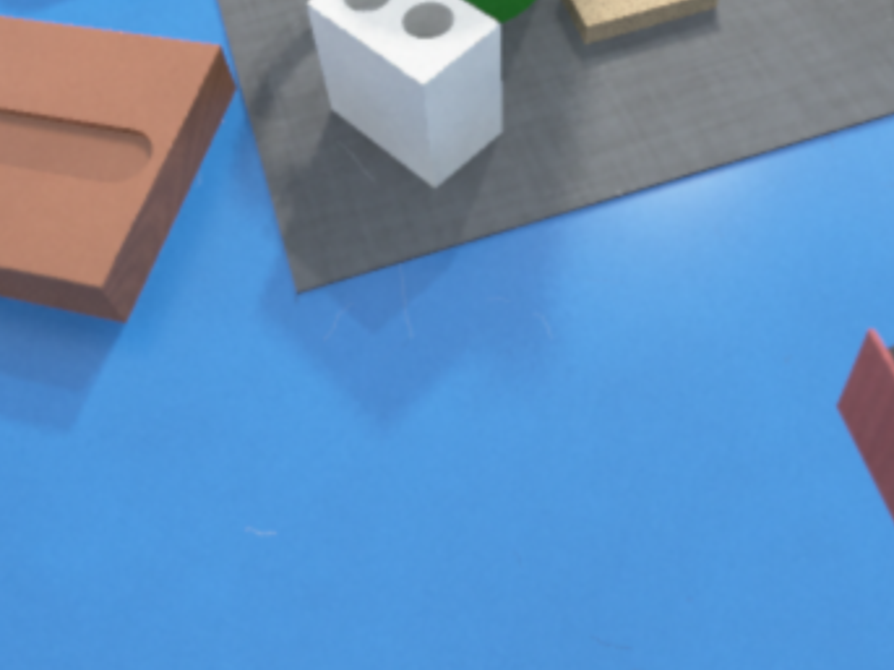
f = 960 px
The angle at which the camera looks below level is 62°.
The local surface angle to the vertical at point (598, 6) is 89°.
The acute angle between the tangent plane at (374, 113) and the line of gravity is 0°.
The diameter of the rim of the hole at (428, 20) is 2.0 cm.
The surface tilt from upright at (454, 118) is 0°.
